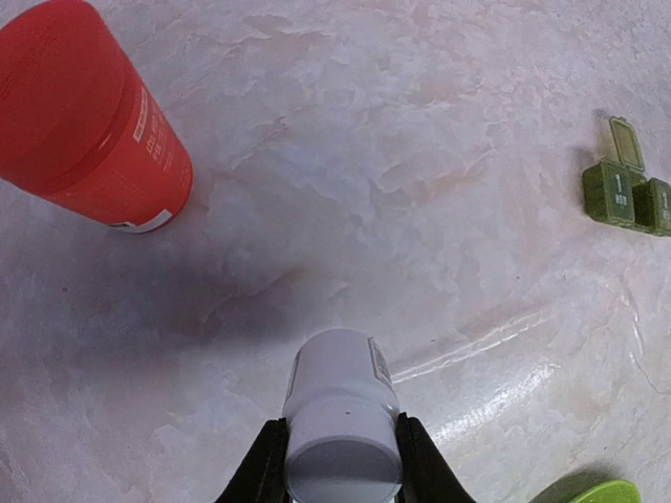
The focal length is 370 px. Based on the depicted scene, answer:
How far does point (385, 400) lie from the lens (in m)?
0.088

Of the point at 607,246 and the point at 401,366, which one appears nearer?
the point at 401,366

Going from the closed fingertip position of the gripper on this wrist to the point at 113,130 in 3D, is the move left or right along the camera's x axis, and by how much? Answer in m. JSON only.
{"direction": "left", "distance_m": 0.061}

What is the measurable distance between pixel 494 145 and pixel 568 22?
17.1 cm

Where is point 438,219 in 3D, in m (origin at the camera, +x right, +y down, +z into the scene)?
(0.053, -0.017, 0.187)

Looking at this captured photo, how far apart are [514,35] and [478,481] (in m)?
0.295

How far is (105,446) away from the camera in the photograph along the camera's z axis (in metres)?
0.149

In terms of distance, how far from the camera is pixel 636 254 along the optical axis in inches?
8.28

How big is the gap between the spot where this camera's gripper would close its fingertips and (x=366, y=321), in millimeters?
85

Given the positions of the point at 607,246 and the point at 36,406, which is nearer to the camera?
the point at 36,406

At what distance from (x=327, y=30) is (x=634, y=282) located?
0.269 metres

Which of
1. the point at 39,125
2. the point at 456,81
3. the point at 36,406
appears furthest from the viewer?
the point at 456,81

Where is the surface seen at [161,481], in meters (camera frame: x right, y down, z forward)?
(-0.090, 0.119, 0.152)

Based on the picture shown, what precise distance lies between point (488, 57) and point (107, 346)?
0.280 m

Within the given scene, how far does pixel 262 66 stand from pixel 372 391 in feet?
0.567

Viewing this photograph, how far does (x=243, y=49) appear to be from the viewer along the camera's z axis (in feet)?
0.598

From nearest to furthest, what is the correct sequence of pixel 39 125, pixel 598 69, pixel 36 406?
pixel 39 125
pixel 36 406
pixel 598 69

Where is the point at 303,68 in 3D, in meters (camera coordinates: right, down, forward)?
(-0.018, -0.101, 0.186)

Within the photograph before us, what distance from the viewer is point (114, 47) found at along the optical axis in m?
0.076

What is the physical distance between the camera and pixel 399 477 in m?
0.071

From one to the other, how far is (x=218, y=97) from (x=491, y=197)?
15.8 centimetres

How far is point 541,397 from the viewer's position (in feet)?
0.611

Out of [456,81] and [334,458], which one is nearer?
[334,458]

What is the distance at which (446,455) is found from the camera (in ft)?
0.572

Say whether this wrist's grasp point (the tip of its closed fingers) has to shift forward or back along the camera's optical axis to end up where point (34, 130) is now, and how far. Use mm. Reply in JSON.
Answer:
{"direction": "back", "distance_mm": 34}

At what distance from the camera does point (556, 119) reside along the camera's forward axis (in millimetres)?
210

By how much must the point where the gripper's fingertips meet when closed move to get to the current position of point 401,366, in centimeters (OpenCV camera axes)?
(3.1, 0.6, 8.2)
